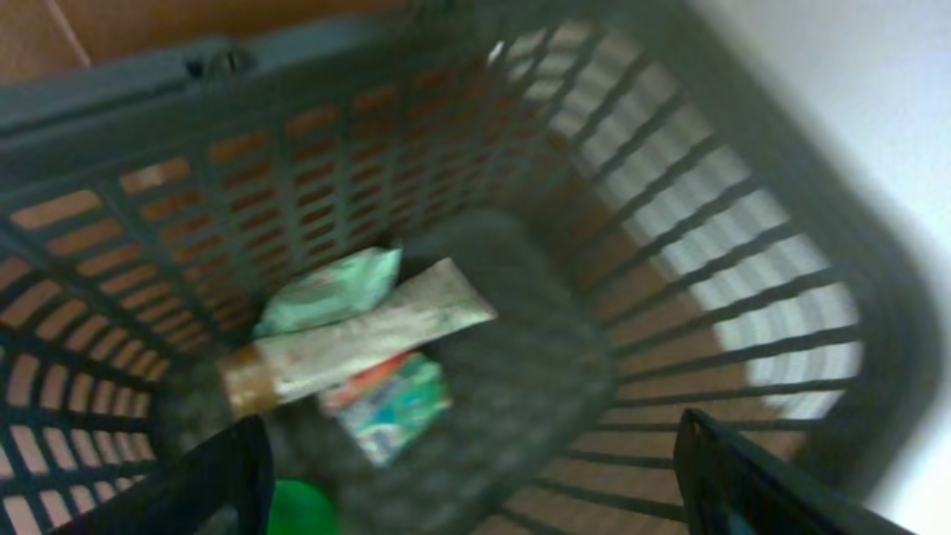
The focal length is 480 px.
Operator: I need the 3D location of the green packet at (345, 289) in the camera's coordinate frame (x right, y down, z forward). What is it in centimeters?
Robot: (-10.0, 1.5, 36.5)
